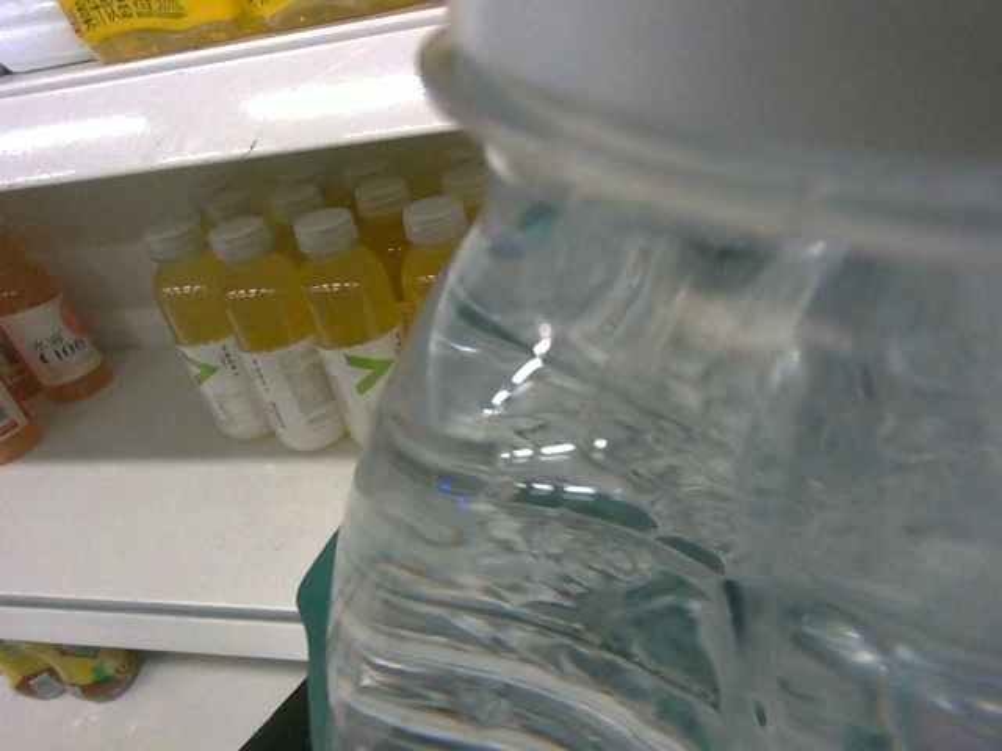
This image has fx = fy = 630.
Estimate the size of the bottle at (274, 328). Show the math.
Actual size ≈ 18.9 cm
Edges: (237, 219), (315, 450)
Apparent size = sqrt((315 - 237)^2 + (450 - 219)^2) = 244 px
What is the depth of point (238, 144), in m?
0.22
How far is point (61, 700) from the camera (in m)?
0.71
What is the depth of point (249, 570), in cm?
42.3
